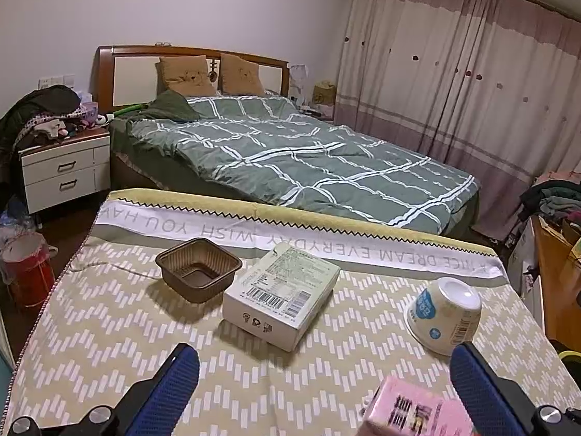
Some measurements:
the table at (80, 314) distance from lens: 229 mm.
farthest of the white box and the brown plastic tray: The brown plastic tray.
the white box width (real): 79 mm.
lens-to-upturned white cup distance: 309 mm.
